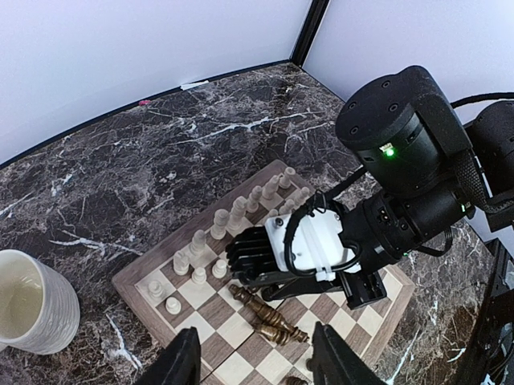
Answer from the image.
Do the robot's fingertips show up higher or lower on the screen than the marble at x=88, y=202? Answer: Lower
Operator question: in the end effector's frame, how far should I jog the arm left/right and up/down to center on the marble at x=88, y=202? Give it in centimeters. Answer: Left 22.1 centimeters and down 5.7 centimeters
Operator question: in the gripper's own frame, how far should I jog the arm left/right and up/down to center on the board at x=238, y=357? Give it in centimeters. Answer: Left 1.5 centimeters and down 16.5 centimeters
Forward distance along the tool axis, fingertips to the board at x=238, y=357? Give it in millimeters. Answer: 96 millimeters
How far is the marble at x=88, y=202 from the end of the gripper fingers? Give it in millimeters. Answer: 326 millimeters
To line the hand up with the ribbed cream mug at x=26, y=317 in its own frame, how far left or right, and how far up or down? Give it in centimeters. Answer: Left 25.5 centimeters and down 12.8 centimeters
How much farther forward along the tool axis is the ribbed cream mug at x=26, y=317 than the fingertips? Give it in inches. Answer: 3.1 inches
